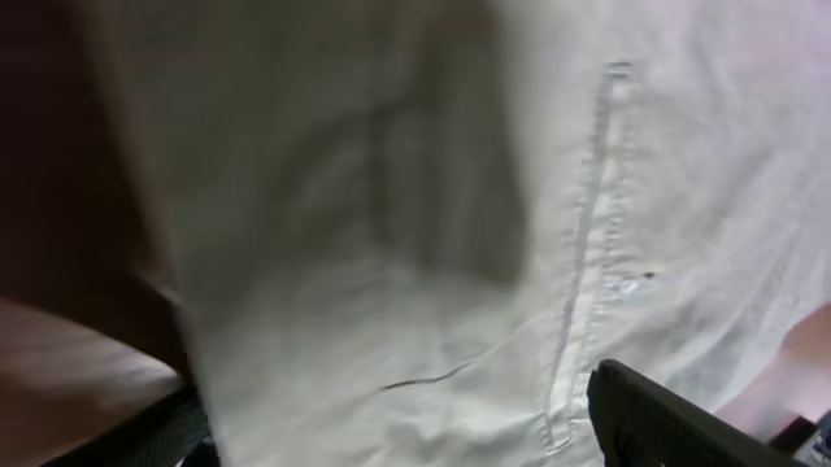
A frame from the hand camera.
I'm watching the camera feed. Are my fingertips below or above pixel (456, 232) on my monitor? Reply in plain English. The fingertips appear below pixel (456, 232) in the photo.
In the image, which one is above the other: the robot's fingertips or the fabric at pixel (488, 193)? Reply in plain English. In the image, the fabric at pixel (488, 193) is above the robot's fingertips.
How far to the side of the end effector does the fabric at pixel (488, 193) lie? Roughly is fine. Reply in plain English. Approximately 0.02 m to the right.
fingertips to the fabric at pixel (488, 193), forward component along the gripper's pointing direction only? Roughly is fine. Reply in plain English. Roughly 0.03 m.
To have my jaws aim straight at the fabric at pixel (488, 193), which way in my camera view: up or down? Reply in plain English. Move up in the image.
